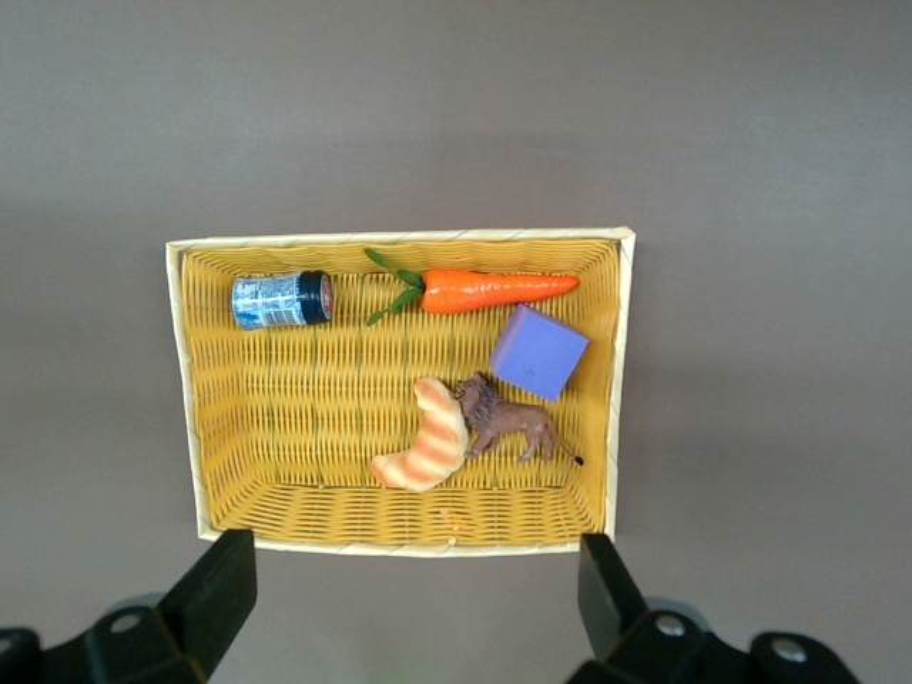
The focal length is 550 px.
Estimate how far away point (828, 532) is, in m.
0.555
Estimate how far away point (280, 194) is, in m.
0.514
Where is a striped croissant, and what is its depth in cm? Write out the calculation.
Position in the image: (435, 456)
Edge pixels: (402, 488), (452, 399)
Size in the image = √((452 - 402)² + (488 - 399)²) = 102 px
True size ≈ 10.1 cm
Distance = focal length · true size / size in the image = 550 · 10.1 / 102 = 54.5 cm
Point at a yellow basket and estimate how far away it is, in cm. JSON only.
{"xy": [292, 406], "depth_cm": 54.8}
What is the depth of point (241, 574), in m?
0.140
